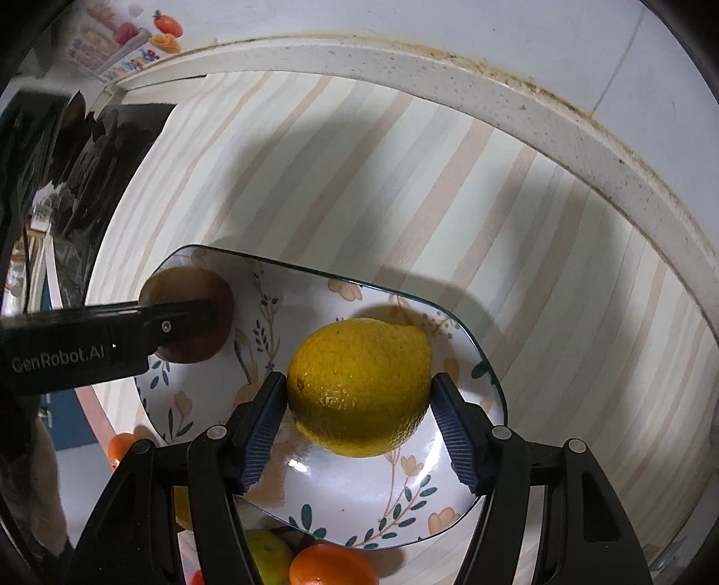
The physical width of the dimpled yellow citrus seen at (358, 378) comes out to 5.5 cm.
The dimpled yellow citrus seen at (358, 378) and the oblong ceramic plate seen at (403, 496) sit about 10.4 cm from each other.
The camera sees the oblong ceramic plate at a depth of 13.7 cm.
